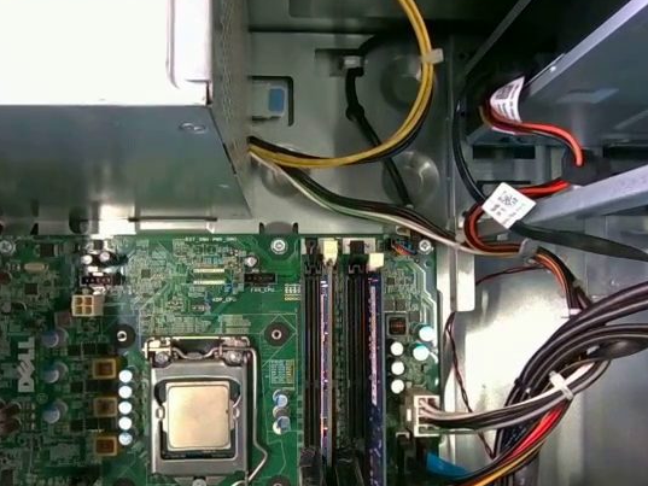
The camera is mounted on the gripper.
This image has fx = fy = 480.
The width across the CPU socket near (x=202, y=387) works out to 4.8 cm.
